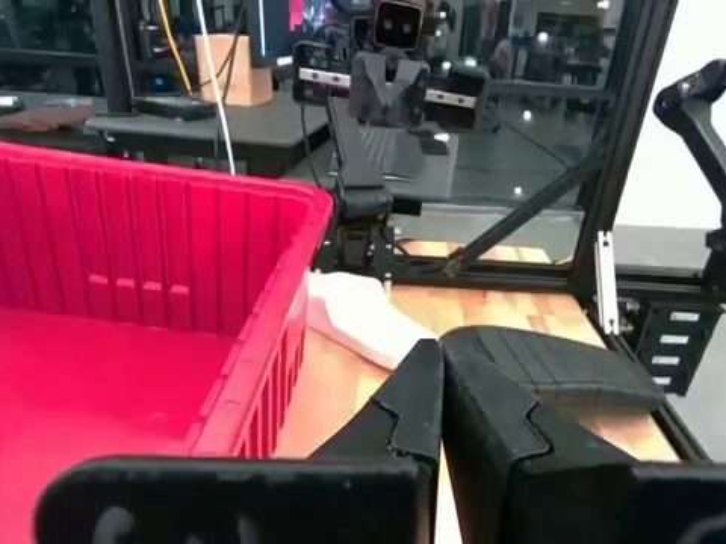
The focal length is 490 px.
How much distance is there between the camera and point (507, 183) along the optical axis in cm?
382.5

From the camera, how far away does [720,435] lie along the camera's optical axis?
64.77 inches

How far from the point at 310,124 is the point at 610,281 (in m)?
0.75

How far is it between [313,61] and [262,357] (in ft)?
1.06

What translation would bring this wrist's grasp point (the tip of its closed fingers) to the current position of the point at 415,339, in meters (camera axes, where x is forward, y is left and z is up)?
(0.498, -0.049, -0.064)

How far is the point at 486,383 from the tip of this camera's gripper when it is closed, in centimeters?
2.8

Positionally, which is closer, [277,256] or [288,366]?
[288,366]

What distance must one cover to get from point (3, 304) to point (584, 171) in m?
0.78

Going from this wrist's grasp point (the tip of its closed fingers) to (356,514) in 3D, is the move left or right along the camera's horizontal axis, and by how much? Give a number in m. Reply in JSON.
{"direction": "left", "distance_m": 0.017}

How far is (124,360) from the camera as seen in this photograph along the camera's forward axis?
0.56m

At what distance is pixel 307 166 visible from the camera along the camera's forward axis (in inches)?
42.53

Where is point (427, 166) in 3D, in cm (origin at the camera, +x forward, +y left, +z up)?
(113.9, -15.1, 24.5)

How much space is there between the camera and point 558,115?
11.780ft

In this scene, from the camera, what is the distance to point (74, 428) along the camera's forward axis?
473mm

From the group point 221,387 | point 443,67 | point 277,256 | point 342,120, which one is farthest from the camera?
point 342,120

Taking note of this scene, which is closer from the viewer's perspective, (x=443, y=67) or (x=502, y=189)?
(x=443, y=67)

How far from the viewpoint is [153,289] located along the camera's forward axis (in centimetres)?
59.2

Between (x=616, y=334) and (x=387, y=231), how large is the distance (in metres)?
0.42

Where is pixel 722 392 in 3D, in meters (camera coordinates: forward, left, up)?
(1.856, -1.434, -0.480)

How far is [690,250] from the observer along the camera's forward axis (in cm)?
320.0

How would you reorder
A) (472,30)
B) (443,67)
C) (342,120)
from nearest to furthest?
(443,67)
(342,120)
(472,30)

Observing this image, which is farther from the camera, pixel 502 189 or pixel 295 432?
pixel 502 189

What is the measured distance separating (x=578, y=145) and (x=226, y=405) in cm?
397.6

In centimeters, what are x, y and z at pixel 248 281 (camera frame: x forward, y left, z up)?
(57.5, 13.2, -1.2)

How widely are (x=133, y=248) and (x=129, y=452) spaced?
0.23 metres

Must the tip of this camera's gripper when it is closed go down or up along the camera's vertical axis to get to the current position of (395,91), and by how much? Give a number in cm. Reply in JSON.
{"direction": "up", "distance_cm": 18.6}

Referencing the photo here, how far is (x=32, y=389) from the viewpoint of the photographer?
0.51m
